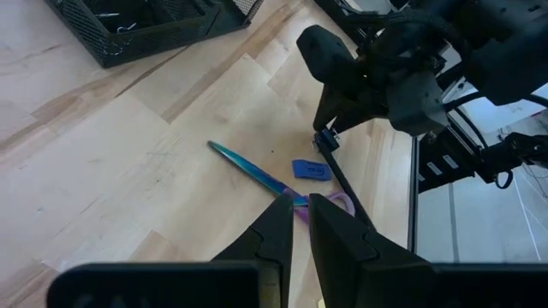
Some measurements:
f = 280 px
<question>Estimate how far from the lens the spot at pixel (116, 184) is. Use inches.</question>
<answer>7.7 inches</answer>
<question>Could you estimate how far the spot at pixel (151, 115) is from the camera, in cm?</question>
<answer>23.4 centimeters</answer>
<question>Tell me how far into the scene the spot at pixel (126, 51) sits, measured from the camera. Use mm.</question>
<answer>228 millimeters</answer>
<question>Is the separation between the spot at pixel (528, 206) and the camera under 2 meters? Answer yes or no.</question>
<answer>no</answer>
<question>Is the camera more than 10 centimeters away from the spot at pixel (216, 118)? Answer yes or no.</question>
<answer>yes</answer>
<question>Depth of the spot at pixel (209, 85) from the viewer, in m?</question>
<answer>0.286 meters</answer>
